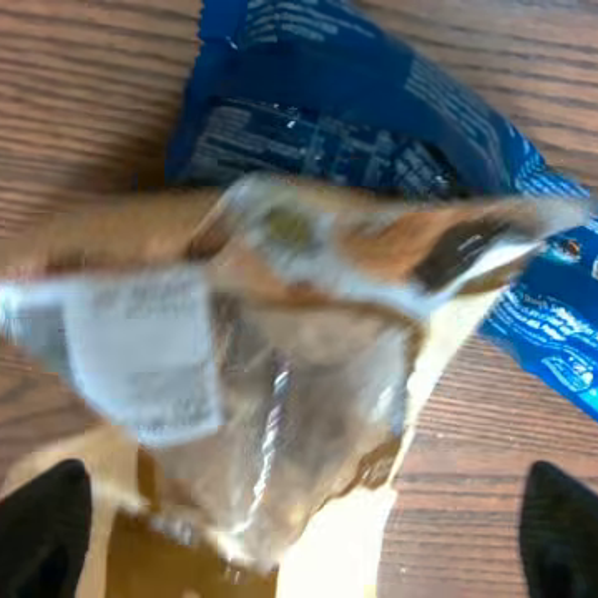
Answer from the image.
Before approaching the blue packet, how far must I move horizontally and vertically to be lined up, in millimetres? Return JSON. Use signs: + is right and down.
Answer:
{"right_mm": 5, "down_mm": -60}
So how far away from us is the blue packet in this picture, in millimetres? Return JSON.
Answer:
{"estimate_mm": 118}
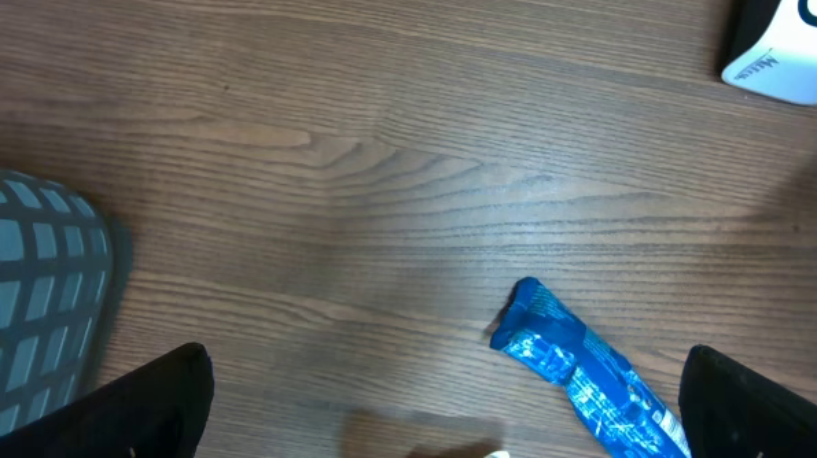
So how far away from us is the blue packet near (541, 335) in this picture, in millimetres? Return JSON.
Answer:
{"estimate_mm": 307}
